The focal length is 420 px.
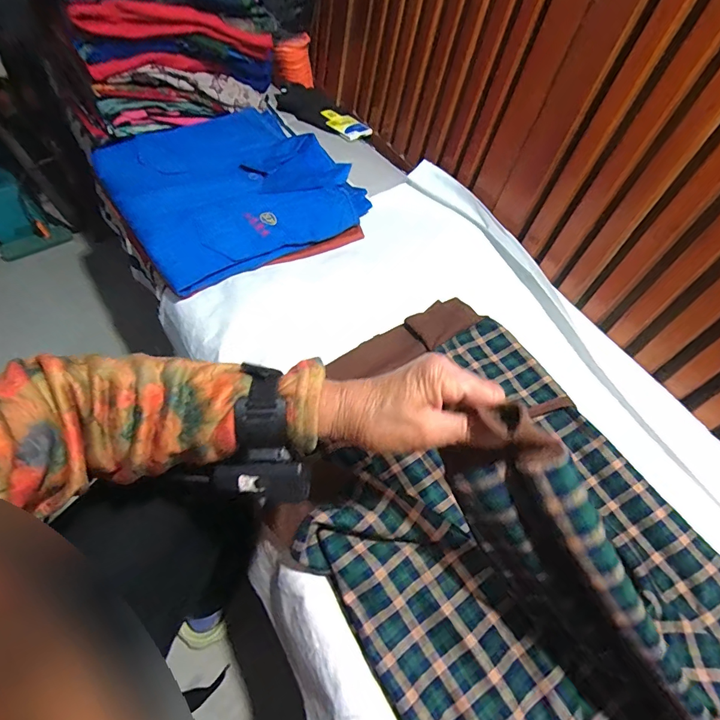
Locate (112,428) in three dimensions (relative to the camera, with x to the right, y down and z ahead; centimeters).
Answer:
(-16.9, 4.7, 29.0)

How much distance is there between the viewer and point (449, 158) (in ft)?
2.33

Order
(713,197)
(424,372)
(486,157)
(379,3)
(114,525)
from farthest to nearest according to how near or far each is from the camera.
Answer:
(379,3) → (486,157) → (713,197) → (114,525) → (424,372)

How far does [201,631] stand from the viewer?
66.8cm

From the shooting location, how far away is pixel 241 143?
29.72 inches

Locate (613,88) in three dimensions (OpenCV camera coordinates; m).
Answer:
(0.283, -0.303, 0.475)

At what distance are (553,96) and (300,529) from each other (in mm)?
591

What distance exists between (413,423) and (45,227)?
1.29 metres

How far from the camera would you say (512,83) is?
22.71 inches

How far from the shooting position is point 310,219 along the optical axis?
639 millimetres

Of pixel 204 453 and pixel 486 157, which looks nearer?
pixel 204 453

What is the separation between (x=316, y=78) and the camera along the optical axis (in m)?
0.91

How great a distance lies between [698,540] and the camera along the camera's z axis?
0.43 metres

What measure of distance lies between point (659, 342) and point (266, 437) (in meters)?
0.49

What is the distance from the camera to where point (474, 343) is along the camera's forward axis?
1.850ft

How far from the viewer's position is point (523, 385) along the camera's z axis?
21.03 inches

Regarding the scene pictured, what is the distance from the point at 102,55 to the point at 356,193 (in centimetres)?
42.0

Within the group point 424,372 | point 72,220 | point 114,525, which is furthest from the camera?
point 72,220

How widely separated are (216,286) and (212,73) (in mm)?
440

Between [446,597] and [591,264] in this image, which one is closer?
[446,597]

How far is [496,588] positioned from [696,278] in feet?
1.30

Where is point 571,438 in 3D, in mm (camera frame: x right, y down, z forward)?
(249, 92, 502)

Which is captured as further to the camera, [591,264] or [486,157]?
[486,157]
